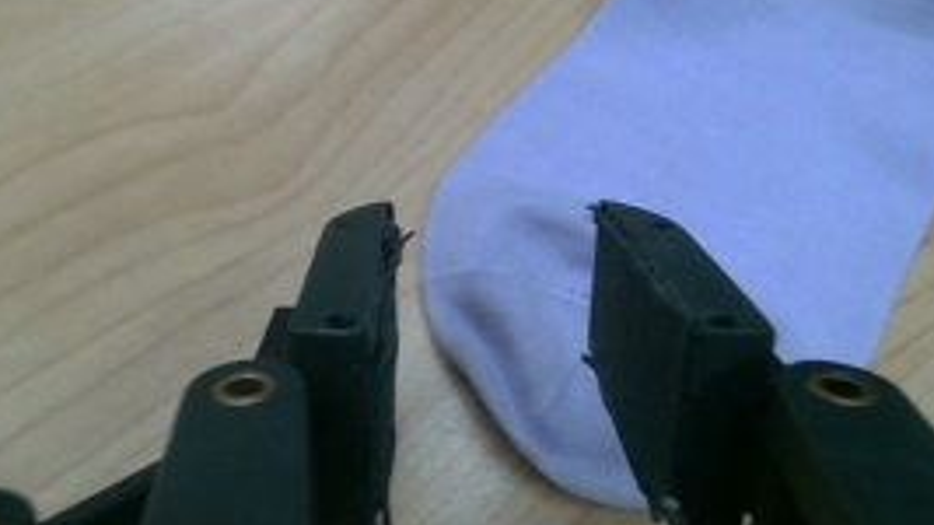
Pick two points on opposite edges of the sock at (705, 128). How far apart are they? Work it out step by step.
Actual size ≈ 8.2 cm
Opposite edges: (586, 31), (898, 285)
Size in pixels = √((898 − 586)² + (285 − 31)²) = 402 px
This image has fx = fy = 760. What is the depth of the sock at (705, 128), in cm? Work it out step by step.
Depth = focal length × actual size / size in pixels = 760 × 8.2 / 402 = 15.5 cm
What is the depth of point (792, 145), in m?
0.159
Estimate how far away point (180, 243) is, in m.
0.145
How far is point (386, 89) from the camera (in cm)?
16.7
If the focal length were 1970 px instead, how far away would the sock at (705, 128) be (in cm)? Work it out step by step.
Depth = focal length × actual size / size in pixels = 1970 × 8.2 / 402 = 40.2 cm
